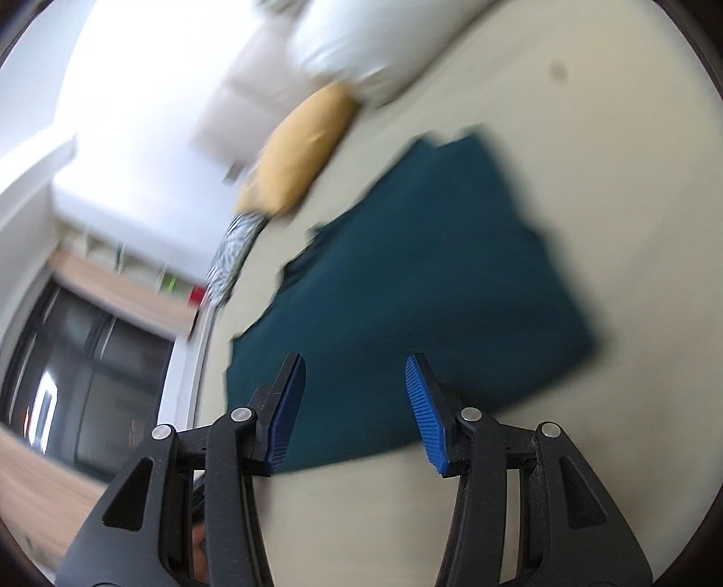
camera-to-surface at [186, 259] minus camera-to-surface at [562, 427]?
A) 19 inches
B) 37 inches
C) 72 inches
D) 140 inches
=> C) 72 inches
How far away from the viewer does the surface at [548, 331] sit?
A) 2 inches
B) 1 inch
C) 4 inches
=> C) 4 inches
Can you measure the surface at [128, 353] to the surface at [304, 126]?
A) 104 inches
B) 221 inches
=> A) 104 inches
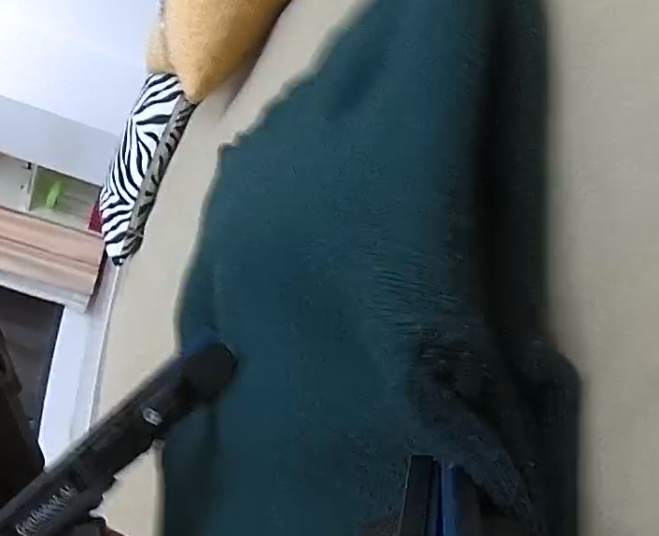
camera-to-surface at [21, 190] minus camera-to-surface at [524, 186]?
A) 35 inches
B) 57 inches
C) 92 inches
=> C) 92 inches
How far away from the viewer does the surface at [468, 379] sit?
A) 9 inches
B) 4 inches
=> B) 4 inches
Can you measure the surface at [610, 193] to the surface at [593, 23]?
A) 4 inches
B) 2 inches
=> B) 2 inches
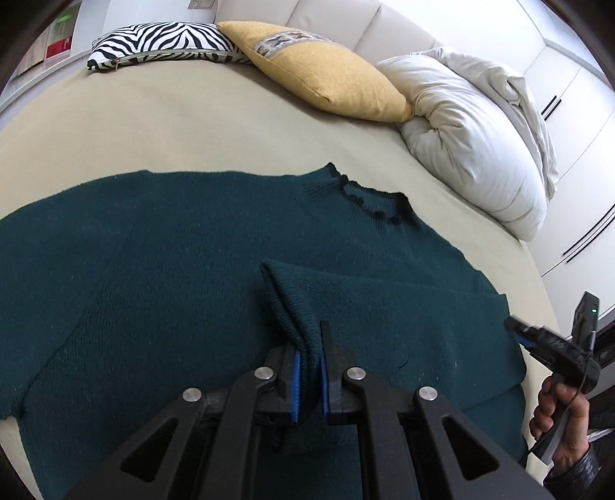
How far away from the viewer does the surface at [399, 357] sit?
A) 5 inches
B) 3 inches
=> A) 5 inches
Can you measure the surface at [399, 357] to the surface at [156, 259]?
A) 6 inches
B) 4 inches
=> A) 6 inches
